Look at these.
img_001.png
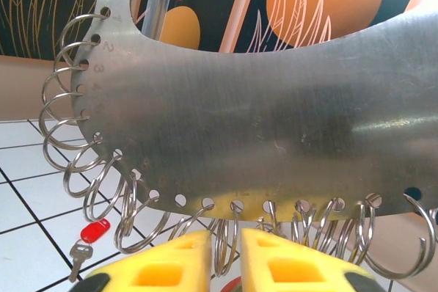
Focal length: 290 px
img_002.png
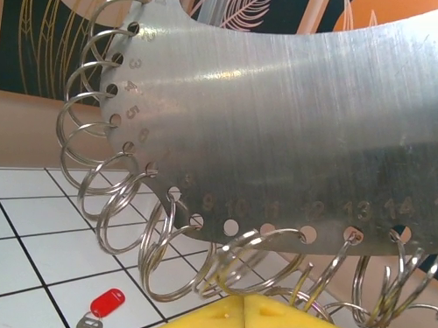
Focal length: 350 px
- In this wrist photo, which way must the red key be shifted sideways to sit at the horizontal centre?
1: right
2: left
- 1
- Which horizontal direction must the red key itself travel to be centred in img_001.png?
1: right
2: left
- 1
